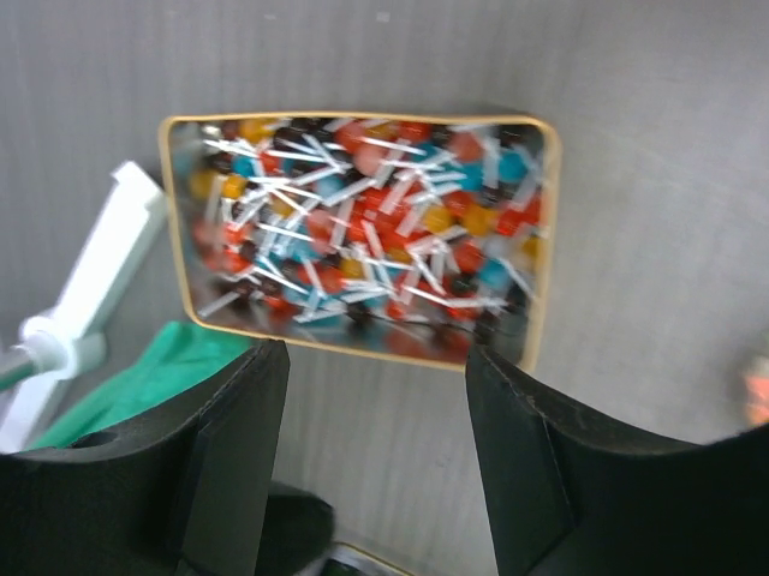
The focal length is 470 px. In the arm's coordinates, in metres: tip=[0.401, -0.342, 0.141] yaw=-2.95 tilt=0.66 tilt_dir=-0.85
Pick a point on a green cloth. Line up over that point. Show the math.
Green cloth: pixel (188, 353)
Spot straight below the gripper: (453, 264)
Gap right in the picture ≈ -0.147 m
Gap up in the picture ≈ -0.059 m
Picture right, in the arm's axes = (cos(yaw), sin(yaw)) = (cos(-2.95), sin(-2.95)) = (-0.982, -0.190)
Picture up, in the arm's axes = (-sin(yaw), cos(yaw)) = (0.190, -0.982)
Move = gap right × picture right + gap up × picture up = -0.147 × (-0.982, -0.190) + (-0.059) × (0.190, -0.982) = (0.133, 0.086) m
Goal = tip + move = (0.401, -0.342) + (0.133, 0.086) = (0.534, -0.256) m
Length of the move = √(0.133² + 0.086²) = 0.158 m
Lined up before the move (within 0.02 m)? 0.158 ≥ 0.02, so no
